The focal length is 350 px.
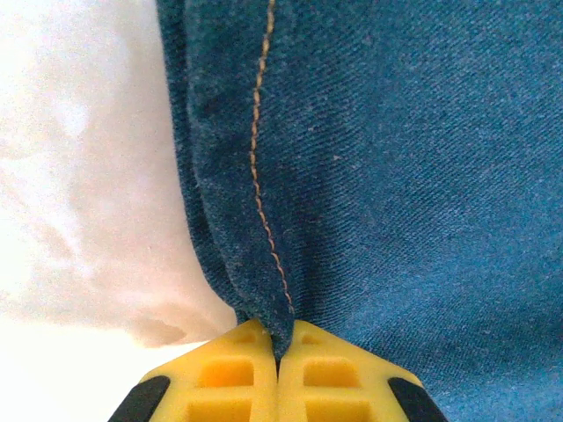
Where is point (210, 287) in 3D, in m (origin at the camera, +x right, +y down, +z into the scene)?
(-0.017, 0.019, 0.090)

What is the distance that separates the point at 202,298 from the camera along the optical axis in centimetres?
9.0

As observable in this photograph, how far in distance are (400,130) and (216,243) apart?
1.98 inches

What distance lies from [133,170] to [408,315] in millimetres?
87

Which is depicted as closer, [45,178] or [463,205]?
[45,178]

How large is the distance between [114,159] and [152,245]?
0.021m

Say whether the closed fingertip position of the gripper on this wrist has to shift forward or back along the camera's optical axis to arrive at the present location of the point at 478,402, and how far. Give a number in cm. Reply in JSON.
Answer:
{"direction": "forward", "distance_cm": 2.7}

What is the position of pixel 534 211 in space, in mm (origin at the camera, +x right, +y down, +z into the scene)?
(74, -1, 98)

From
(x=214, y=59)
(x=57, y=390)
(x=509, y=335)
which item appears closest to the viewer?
(x=214, y=59)

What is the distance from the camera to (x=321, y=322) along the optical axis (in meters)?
0.093

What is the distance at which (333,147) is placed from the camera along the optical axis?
0.248 feet

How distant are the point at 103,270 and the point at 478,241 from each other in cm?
9.9

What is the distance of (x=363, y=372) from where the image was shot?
66 mm

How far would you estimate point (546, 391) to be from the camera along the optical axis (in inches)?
4.96

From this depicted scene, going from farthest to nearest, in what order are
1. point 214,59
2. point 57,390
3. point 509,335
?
point 509,335 → point 57,390 → point 214,59

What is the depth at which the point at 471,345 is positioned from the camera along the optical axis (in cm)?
11.4

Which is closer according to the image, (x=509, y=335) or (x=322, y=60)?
(x=322, y=60)

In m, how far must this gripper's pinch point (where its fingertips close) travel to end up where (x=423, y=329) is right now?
0.047

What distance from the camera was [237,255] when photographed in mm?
76

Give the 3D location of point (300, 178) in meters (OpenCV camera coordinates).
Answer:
(0.006, -0.008, 0.078)

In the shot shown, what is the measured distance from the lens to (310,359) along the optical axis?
0.071m

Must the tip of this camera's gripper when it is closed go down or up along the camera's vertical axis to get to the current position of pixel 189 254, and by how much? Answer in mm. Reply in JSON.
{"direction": "up", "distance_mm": 24}

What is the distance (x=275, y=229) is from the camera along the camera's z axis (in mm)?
79

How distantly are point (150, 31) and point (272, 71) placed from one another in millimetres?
24

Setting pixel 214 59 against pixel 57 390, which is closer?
pixel 214 59

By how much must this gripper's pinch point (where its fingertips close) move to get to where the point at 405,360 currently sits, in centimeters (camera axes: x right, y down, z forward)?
(4.0, 1.2, 1.4)

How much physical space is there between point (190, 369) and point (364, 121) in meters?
0.063
